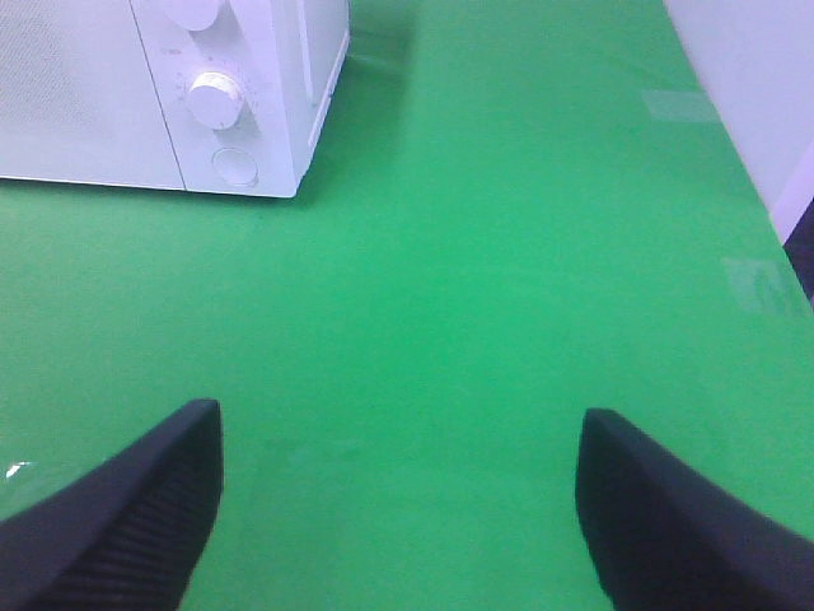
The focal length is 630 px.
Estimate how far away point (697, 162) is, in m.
0.60
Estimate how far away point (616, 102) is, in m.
0.66
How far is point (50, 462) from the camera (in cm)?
38.8
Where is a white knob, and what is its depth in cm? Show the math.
Location: (216, 96)
Opposite edges: (203, 124), (227, 76)
Span in the image = sqrt((227 - 203)^2 + (124 - 76)^2) = 54 px
Real span: about 3.8 cm
Depth = focal length * real span / span in the image = 630 * 3.8 / 54 = 44.3 cm
